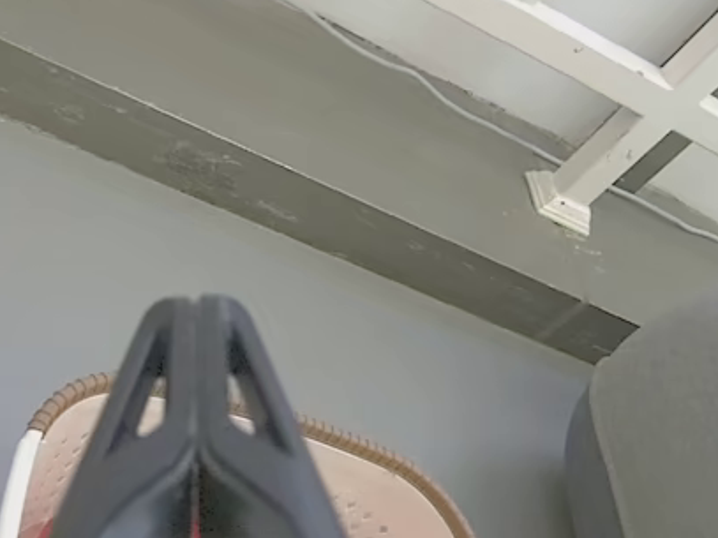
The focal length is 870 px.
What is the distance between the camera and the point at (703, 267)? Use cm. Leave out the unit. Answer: 118.8
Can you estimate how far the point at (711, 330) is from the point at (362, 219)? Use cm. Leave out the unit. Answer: 30.8
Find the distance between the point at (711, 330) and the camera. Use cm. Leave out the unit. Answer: 70.6
